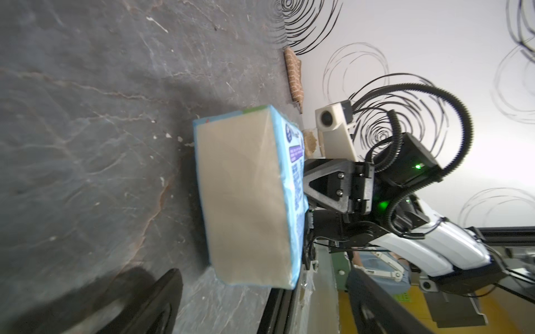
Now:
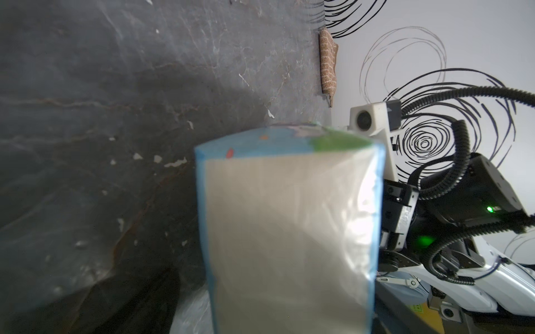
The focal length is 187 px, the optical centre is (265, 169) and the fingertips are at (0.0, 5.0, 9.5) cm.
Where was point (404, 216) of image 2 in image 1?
[367, 186]
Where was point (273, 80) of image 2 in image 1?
[251, 88]
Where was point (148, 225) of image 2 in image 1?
[178, 186]
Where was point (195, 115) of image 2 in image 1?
[200, 110]
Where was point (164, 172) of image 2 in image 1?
[184, 149]
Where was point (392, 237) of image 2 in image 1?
[362, 202]
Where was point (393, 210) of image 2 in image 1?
[360, 183]
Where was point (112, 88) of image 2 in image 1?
[150, 88]
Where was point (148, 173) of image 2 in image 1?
[175, 148]
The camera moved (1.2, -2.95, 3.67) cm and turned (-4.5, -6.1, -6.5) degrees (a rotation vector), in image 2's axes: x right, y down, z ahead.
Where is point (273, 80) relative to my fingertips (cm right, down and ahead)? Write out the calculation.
Same point in image 1: (251, 88)
Lens distortion: small, but non-square pixels can throw off triangulation
Estimated depth ≈ 20.8 cm
Right of the camera ≈ 0.9 cm
Down from the camera ≈ -9.3 cm
Offset = (right, down, depth) - fingertips = (0.9, -9.3, 20.8) - (0.0, 5.0, 9.5) = (0.9, -14.3, 11.3) cm
Between the fingers? no
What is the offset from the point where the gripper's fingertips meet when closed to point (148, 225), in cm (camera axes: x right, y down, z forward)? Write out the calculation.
Same point in image 1: (178, 186)
Lens distortion: small
Without the rotation = (178, 186) rotated by (4.5, 6.1, 6.5) degrees = (201, 162)
Shift in y = 162 - 225 = -63 px
Pixels from centre = 162 - 169 = -7 px
Depth = (focal length · move down - pixels from centre · move ahead) / shift = (187 · (-2.95) - (-7) · 3.67) / (-63) = (-551.65 - (-25.69)) / (-63) = -525.96 / (-63) = 8.3 cm
Right of the camera = (x - centre x) · depth / focal length = (148 - 265) · 8.3 / 187 = -5.2 cm
Down from the camera = (y - centre y) · depth / focal length = (225 - 169) · 8.3 / 187 = 2.5 cm
Offset = (right, down, depth) - fingertips = (-5.2, 2.5, 8.3) - (0.0, 5.0, 9.5) = (-5.2, -2.5, -1.2) cm
Between the fingers? no
